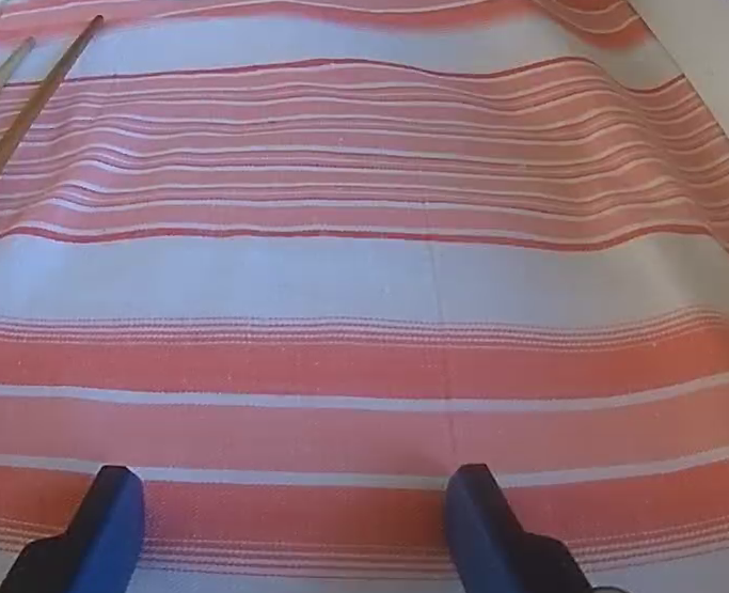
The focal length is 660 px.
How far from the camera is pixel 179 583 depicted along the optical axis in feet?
0.349

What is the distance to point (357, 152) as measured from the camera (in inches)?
7.24

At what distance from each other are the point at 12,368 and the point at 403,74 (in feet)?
0.496

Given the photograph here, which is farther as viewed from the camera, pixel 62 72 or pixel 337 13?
pixel 337 13

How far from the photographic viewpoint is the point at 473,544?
0.325ft

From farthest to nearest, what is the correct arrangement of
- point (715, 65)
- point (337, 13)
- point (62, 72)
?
1. point (337, 13)
2. point (62, 72)
3. point (715, 65)

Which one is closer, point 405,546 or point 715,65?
point 405,546

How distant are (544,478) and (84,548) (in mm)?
86

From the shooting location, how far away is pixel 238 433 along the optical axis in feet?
0.418

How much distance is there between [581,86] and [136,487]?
0.593 feet

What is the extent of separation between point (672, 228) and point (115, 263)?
0.474ft

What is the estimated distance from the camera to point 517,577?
83 mm

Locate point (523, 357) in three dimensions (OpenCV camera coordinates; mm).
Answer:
(35, 13, 142)

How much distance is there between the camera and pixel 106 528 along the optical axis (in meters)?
0.091

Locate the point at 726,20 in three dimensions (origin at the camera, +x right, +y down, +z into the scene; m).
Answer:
(0.117, -0.086, 0.173)

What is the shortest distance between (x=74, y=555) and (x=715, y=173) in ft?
0.636

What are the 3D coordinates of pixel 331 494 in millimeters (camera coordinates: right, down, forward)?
(-6, 37, 121)

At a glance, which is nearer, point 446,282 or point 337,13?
point 446,282

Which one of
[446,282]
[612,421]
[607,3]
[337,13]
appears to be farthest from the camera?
[607,3]

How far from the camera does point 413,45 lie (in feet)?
0.729

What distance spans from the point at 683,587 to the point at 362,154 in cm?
13.7

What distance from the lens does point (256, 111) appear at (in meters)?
0.194

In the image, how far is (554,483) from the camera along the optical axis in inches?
4.85
